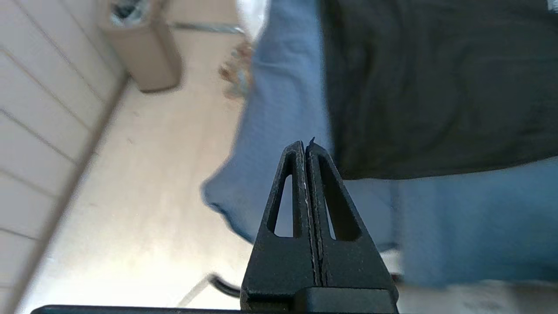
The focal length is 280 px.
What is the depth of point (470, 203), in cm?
29.0
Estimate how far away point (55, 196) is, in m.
0.916
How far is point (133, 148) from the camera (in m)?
1.078
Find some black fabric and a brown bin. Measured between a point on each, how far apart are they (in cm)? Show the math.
Black fabric: at (442, 64), depth ≈ 34.7 cm
Brown bin: at (142, 42), depth ≈ 100.1 cm
Offset across the image ≈ 75.0 cm
Depth offset = 100.1 - 34.7 = 65.4 cm
Total distance = sqrt(offset across the image^2 + depth offset^2) = sqrt(75.0^2 + 65.4^2) = 99.5 cm
